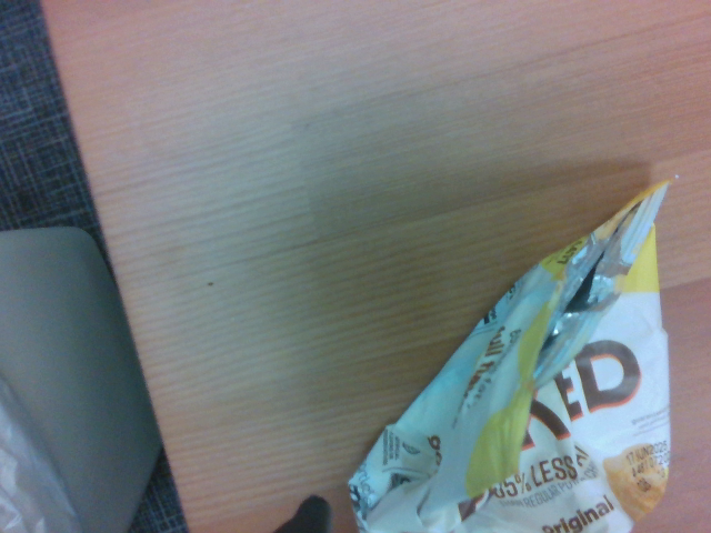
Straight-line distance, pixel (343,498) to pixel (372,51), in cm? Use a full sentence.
As the crow flies, pixel (343,498) to pixel (372,51) is 15 cm.
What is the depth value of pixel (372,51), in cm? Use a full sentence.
From where the picture was taken, pixel (372,51) is about 22 cm away.
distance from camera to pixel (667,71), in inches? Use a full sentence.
Pixel (667,71) is at a depth of 9 in.
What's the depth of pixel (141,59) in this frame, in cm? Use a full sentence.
Pixel (141,59) has a depth from the camera of 22 cm.
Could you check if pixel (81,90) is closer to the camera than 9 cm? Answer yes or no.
no
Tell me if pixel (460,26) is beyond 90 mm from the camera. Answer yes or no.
yes
